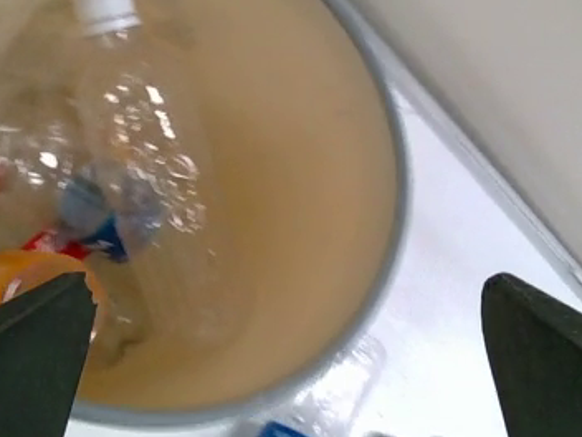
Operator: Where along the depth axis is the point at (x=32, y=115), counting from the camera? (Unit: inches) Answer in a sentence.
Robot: The range from the camera to the point at (x=32, y=115) is 15.4 in.
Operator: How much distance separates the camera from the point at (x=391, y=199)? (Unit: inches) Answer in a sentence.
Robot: The point at (x=391, y=199) has a depth from the camera of 12.6 in.
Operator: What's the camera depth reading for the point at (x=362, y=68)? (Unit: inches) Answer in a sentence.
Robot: From the lens, the point at (x=362, y=68) is about 13.0 in away.
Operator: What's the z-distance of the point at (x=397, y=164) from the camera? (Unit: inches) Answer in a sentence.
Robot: The camera is separated from the point at (x=397, y=164) by 12.7 in.
